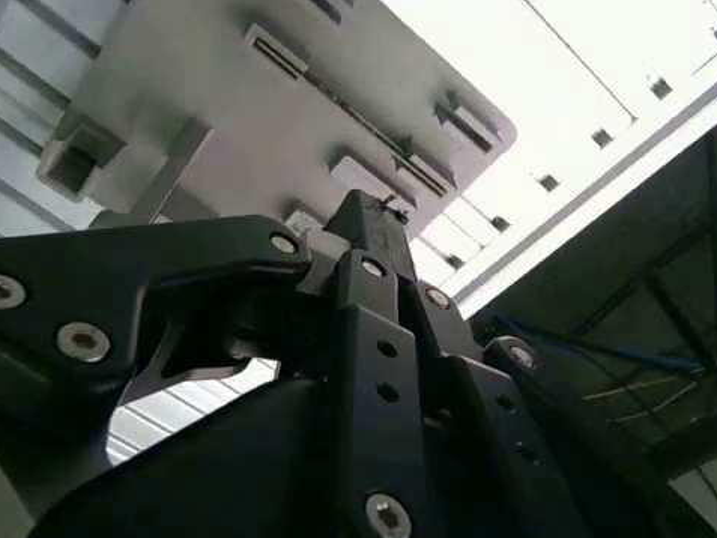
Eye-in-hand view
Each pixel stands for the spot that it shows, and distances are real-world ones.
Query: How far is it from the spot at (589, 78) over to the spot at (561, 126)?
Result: 3.1 cm
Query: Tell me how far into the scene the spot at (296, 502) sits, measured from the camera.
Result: 6.9 cm
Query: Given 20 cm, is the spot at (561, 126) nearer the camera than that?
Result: no
